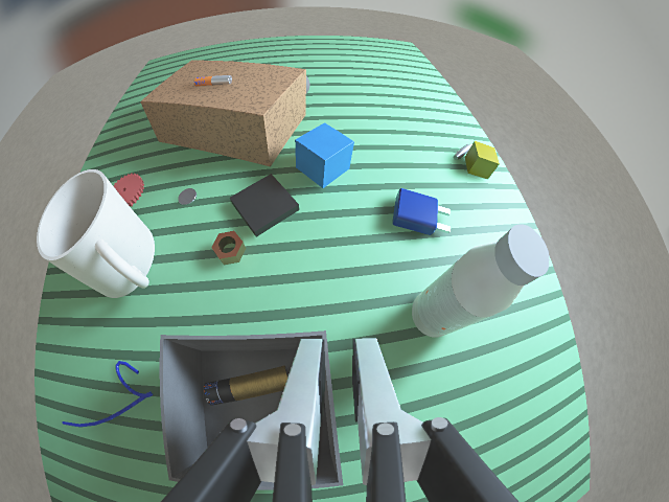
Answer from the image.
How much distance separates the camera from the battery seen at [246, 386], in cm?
17.3 cm

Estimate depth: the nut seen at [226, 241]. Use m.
0.238 m

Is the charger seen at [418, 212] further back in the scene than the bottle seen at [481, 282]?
yes

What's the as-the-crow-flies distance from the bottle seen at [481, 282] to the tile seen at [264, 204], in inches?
7.8 in

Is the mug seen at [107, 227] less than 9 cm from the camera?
no

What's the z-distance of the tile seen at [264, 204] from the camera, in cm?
25.5 cm

